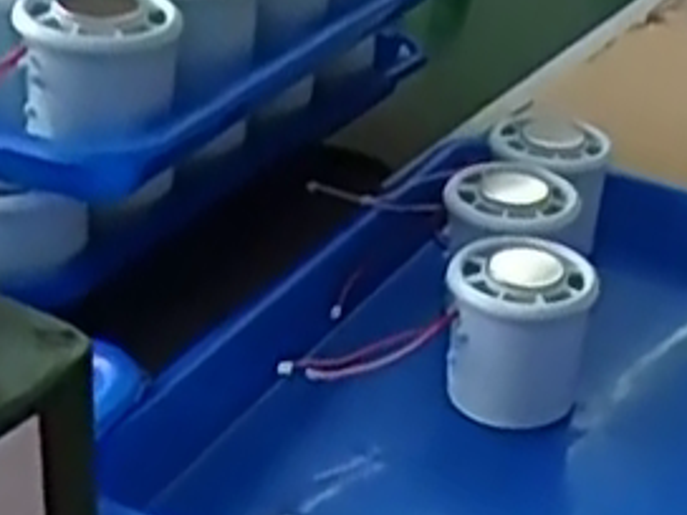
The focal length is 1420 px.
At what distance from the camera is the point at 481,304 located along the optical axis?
0.517 m

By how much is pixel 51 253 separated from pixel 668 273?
0.940ft

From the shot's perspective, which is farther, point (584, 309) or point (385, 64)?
point (385, 64)

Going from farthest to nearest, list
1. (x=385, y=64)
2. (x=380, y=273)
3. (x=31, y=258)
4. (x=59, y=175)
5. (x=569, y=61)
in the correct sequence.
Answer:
(x=569, y=61) → (x=385, y=64) → (x=380, y=273) → (x=31, y=258) → (x=59, y=175)

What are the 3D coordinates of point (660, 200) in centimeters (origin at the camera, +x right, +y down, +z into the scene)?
(15.0, -2.7, 66.4)

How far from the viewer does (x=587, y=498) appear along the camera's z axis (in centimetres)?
57.7

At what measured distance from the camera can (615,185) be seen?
660 millimetres

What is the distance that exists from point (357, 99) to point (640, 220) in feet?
0.536

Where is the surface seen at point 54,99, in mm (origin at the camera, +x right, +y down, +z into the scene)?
(-100, -55, 513)

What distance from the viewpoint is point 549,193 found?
58.2 centimetres

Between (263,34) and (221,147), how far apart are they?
6.6 centimetres

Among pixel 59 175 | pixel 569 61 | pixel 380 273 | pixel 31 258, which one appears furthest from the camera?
pixel 569 61

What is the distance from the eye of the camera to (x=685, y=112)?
95.3 cm

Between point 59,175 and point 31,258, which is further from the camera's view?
point 31,258

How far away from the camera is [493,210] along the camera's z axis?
22.80 inches

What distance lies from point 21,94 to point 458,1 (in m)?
1.364

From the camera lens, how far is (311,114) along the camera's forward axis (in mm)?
696

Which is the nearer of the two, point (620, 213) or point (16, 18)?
point (16, 18)

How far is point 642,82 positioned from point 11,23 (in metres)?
0.544

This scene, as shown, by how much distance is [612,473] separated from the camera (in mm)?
569

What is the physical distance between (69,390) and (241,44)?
45.3 centimetres

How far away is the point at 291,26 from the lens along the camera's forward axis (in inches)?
24.18

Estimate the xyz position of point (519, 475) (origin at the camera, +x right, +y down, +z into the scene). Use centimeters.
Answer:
(7.1, 8.9, 57.2)
